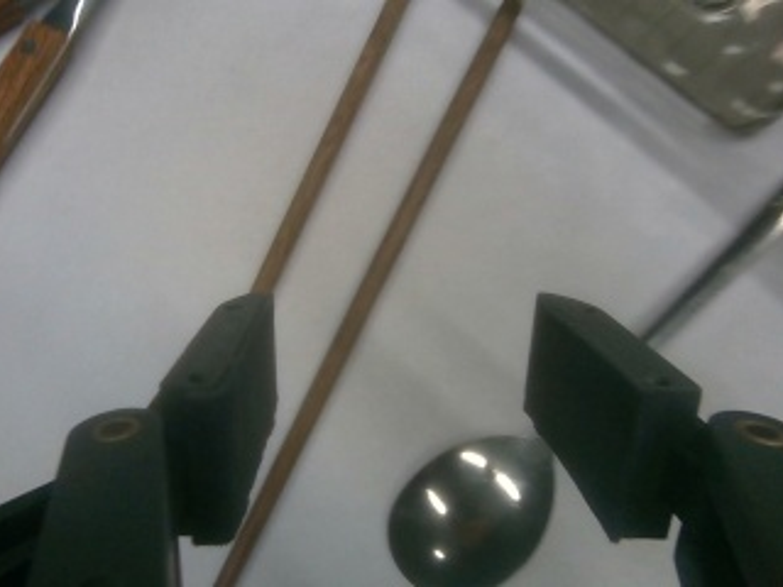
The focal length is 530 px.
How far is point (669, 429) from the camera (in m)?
0.07
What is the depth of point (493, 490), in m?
0.15
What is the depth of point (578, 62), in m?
0.18
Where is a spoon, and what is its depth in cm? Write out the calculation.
Pixel: (471, 507)
Edges: (392, 511), (549, 511)
Size in the image = 549 − 392 = 157 px
Actual size ≈ 4.5 cm
Depth = focal length × actual size / size in the image = 530 × 4.5 / 157 = 15.2 cm
